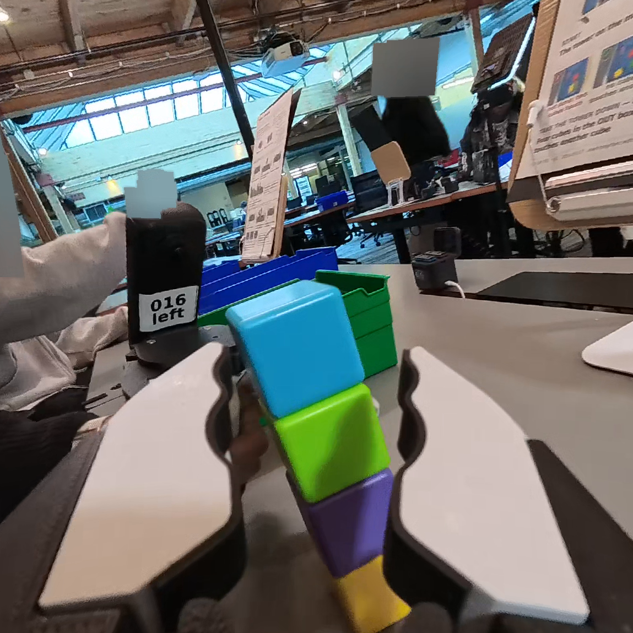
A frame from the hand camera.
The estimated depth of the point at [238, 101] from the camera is 194.4 centimeters.
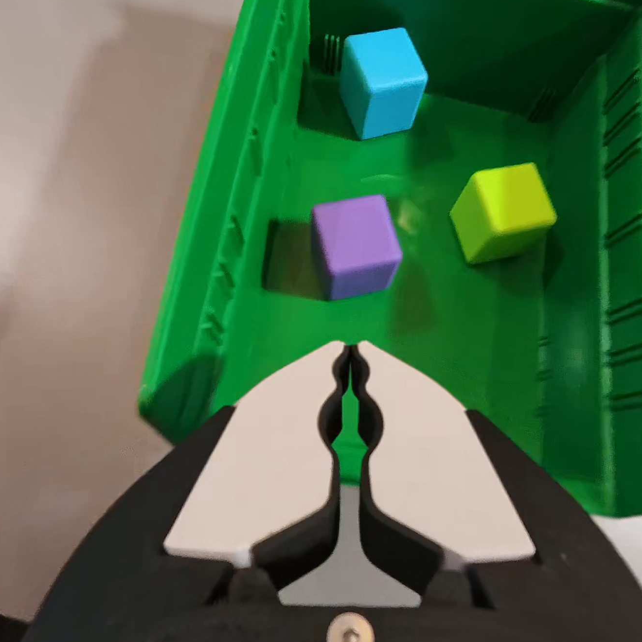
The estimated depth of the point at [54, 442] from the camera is 21.7 centimeters.
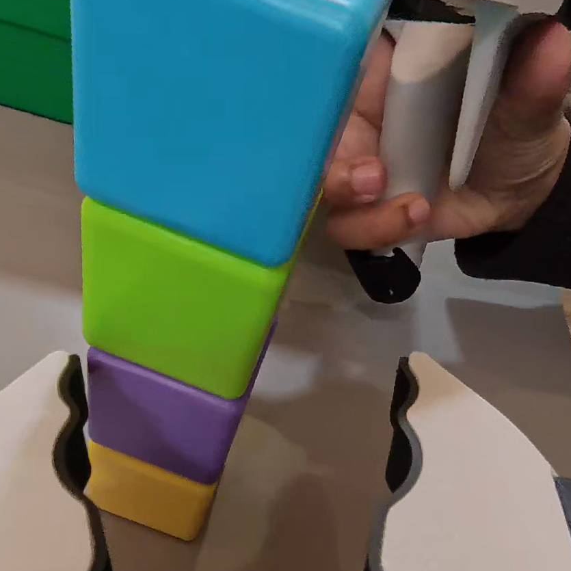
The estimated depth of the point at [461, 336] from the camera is 31.3 centimeters.
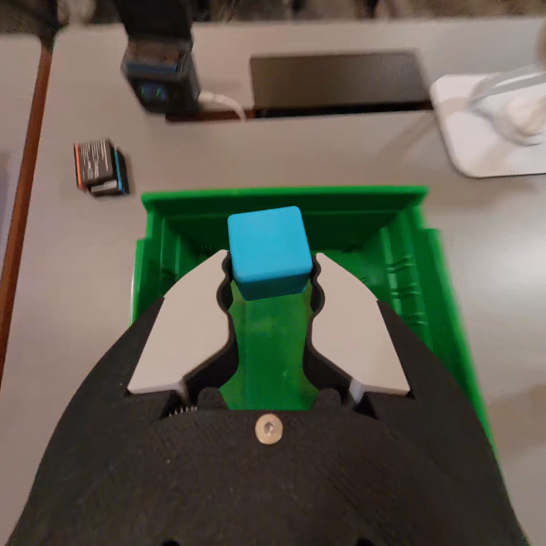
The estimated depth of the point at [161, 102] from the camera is 28.3 centimeters.
